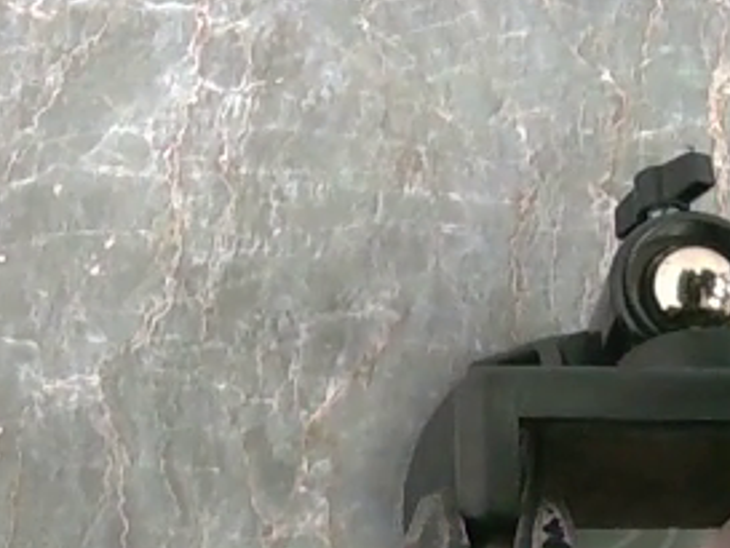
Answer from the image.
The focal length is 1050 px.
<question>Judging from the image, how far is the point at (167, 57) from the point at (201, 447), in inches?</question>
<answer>5.8 in.</answer>
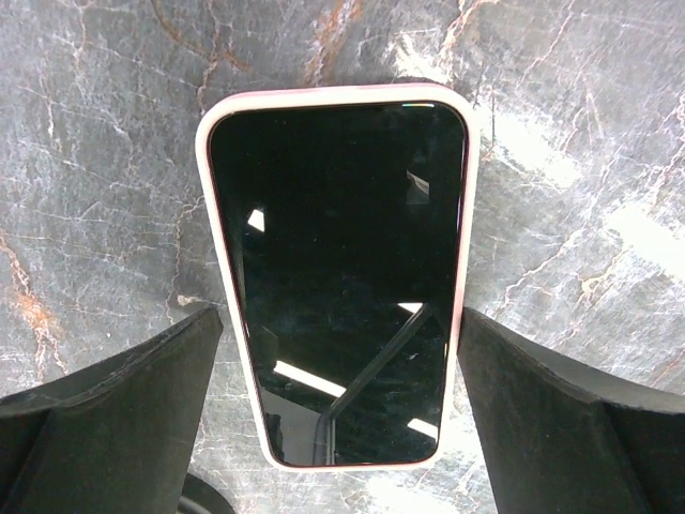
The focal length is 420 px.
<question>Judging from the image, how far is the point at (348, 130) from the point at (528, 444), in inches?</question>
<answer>3.4 in.</answer>
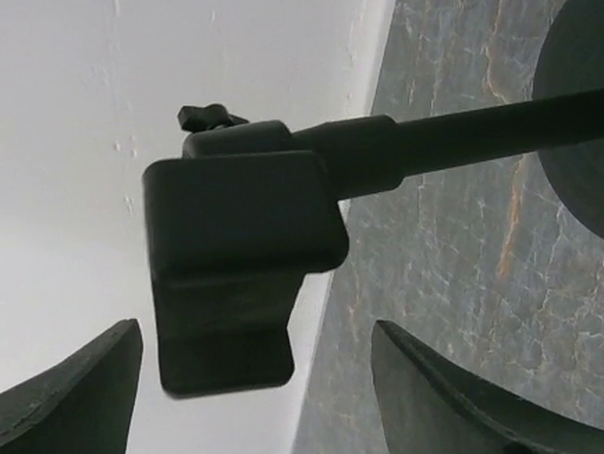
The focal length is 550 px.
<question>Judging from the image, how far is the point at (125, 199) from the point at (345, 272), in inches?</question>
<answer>8.3 in.</answer>
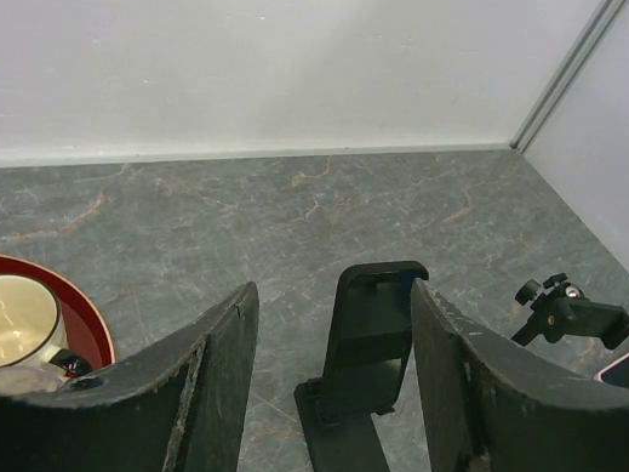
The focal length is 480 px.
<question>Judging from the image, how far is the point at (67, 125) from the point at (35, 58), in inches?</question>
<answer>3.6 in.</answer>
